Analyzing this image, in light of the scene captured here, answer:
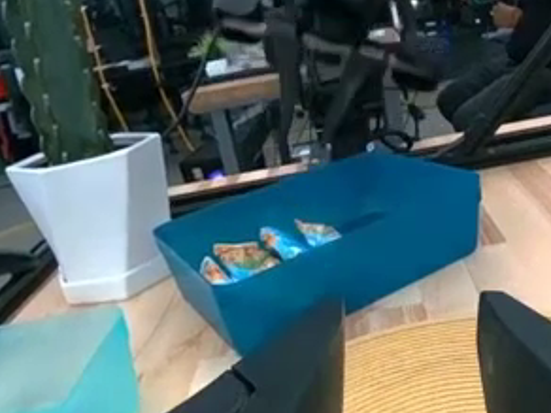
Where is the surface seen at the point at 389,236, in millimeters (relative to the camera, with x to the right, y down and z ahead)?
(93, 24, 486)

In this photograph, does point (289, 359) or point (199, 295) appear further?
point (199, 295)

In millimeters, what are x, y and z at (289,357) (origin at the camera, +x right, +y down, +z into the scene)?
(2, 19, 79)

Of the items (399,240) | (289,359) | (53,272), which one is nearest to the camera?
(289,359)

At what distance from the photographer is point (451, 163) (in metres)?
0.741

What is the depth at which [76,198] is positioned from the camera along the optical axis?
593mm

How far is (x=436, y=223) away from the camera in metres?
0.507

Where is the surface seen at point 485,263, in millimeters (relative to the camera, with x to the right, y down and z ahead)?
(184, 49, 514)

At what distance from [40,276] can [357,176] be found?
37.0 cm

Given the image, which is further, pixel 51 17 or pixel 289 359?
pixel 51 17

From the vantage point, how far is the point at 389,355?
41.8 centimetres

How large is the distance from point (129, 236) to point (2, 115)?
423.8 centimetres

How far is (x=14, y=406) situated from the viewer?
462 mm

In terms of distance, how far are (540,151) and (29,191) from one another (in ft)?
1.883

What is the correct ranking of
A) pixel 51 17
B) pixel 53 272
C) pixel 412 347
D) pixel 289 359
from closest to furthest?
pixel 289 359 → pixel 412 347 → pixel 51 17 → pixel 53 272

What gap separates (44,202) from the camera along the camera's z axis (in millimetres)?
598

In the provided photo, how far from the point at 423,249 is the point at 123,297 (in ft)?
0.989

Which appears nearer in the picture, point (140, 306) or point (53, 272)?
point (140, 306)

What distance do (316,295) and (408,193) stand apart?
203mm

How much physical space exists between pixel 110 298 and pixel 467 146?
444mm

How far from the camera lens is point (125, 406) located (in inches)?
16.43

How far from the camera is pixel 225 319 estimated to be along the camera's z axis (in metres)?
0.450

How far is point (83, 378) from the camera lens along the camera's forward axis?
1.222ft
